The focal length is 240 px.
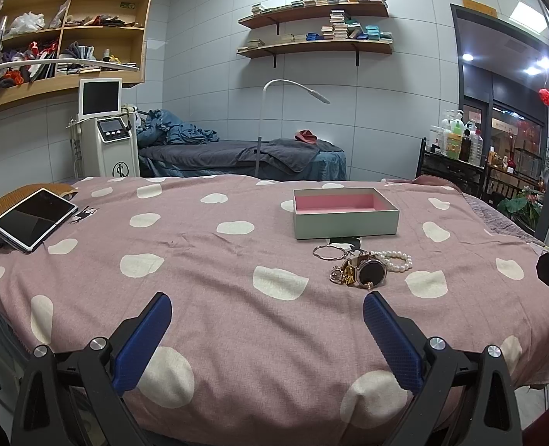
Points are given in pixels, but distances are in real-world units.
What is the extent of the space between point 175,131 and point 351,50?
5.144ft

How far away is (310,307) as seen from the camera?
0.818 feet

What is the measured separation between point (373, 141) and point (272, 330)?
1594mm

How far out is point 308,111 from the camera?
5.445 feet

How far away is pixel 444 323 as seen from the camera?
0.197 meters

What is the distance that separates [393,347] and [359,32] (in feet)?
5.675

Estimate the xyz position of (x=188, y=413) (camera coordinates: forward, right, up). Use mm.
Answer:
(154, -77, -175)

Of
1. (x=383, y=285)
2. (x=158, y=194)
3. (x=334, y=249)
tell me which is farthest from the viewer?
(x=158, y=194)

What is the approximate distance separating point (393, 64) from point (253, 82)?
3.868ft

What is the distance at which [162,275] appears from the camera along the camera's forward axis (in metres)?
0.288

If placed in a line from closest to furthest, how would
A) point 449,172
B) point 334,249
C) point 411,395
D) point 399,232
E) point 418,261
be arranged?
1. point 411,395
2. point 418,261
3. point 334,249
4. point 399,232
5. point 449,172

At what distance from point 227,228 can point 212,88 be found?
218.9 cm

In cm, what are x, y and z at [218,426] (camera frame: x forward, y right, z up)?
(15.1, -4.8, -18.4)

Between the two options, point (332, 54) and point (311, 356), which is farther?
point (332, 54)

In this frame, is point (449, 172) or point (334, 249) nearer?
point (334, 249)

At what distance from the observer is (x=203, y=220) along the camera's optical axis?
18.41 inches

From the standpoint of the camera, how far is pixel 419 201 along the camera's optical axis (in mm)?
551

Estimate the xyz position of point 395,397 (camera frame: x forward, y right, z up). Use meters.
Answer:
(0.146, 0.108, -0.152)

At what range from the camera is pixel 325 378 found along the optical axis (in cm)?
17.5

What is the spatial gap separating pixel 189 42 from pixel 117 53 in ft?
3.594

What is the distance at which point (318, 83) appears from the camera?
153.5cm

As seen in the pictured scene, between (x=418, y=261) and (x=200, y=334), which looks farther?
(x=418, y=261)

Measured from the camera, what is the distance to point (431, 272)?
0.289 m
